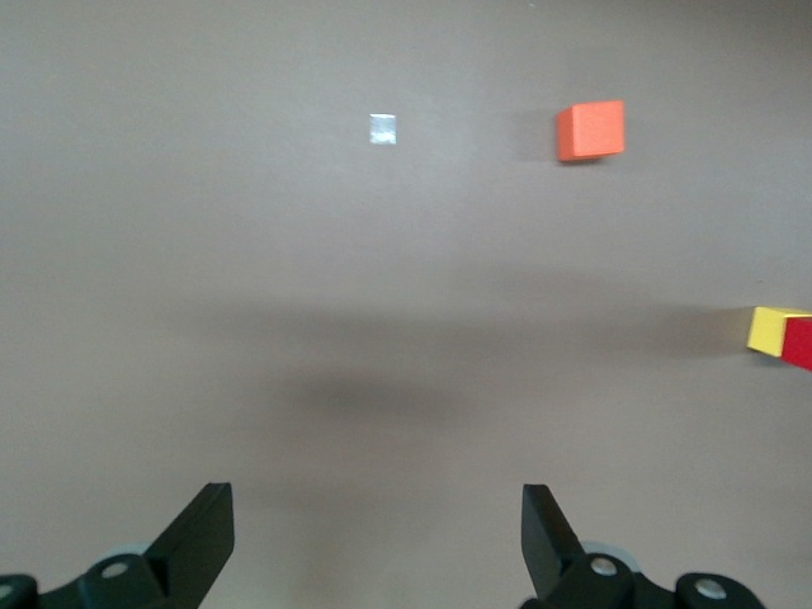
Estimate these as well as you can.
[request] Looking through the wrist camera, do I go up or down to face the orange cube at [590, 127] head-on?
[reply] up
[request] Along the approach vector, what's the offset from the TCP to the orange cube at [590, 127]?
[reply] 33.4 cm
[request] Where does the orange cube at [590, 127] sit laterally compared with the fingertips?
[reply] right: 18.6 cm
